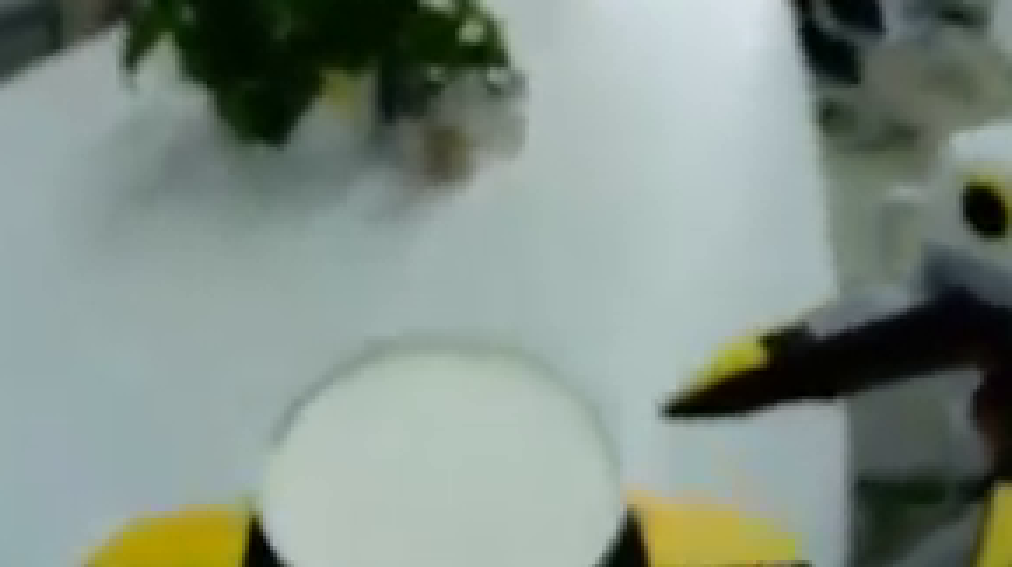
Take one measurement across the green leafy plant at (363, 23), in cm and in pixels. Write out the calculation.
Physical size ≈ 39.1 cm
Edge pixels: (134, 7), (504, 34)
Size in the image = √((504 − 134)² + (34 − 7)²) = 371 px
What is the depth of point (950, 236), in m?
0.230
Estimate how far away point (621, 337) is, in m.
0.590
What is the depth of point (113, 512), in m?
0.424
